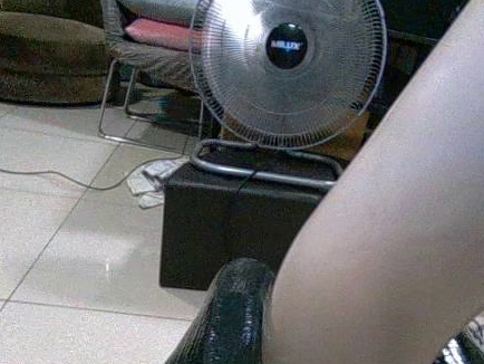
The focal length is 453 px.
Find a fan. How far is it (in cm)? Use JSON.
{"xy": [286, 45], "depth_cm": 94.7}
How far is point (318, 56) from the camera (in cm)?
97.2
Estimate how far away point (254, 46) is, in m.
0.965
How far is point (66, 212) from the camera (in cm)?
130.0
